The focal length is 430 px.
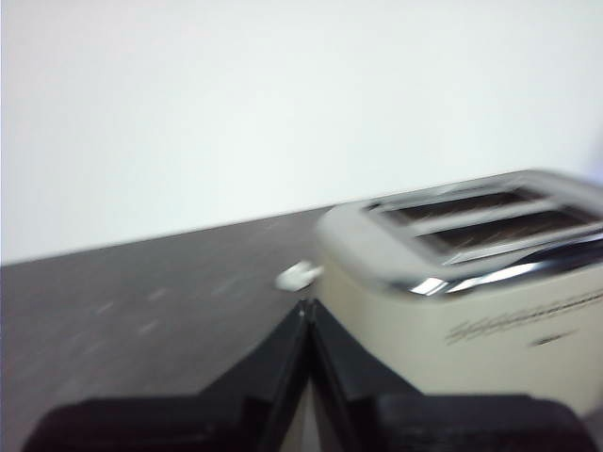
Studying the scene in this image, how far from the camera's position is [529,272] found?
26.6 centimetres

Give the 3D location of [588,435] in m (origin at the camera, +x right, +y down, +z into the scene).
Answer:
(0.035, 0.026, 0.053)

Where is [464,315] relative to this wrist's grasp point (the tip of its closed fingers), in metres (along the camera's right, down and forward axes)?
(0.093, 0.027, 0.125)

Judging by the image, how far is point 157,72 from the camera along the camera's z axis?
0.638 meters

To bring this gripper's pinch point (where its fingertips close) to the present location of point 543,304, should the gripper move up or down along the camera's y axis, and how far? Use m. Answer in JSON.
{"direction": "down", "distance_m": 0.024}

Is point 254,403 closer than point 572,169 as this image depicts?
Yes

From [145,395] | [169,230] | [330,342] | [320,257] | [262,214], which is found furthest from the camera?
[262,214]

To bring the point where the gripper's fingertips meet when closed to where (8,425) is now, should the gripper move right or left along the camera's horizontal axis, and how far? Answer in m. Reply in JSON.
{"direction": "left", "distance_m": 0.267}

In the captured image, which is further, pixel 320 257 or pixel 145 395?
pixel 145 395

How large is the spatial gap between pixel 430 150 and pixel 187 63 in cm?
47.8

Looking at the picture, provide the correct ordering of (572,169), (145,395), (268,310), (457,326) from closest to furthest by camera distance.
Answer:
(457,326)
(145,395)
(268,310)
(572,169)

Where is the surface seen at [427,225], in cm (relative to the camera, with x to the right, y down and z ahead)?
(9.0, -0.1, 32.6)

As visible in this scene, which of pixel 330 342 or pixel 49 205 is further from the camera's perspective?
pixel 49 205

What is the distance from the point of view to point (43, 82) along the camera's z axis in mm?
594

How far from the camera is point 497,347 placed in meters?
0.278

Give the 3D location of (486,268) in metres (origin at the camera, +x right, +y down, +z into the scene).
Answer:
(0.109, 0.026, 0.262)

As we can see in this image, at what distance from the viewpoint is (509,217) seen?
0.338 m

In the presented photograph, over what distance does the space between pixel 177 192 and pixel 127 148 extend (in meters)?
0.104

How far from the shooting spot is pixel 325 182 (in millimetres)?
814

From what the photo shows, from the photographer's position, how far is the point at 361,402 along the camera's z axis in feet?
0.213

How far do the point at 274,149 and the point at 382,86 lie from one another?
22.0cm

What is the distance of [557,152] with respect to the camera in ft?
3.094

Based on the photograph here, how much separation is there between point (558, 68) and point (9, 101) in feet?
3.110

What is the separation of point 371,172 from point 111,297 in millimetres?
508

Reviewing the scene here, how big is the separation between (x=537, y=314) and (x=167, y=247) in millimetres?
571

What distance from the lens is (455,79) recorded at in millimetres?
793

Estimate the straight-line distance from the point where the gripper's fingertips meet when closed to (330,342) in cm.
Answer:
3.3
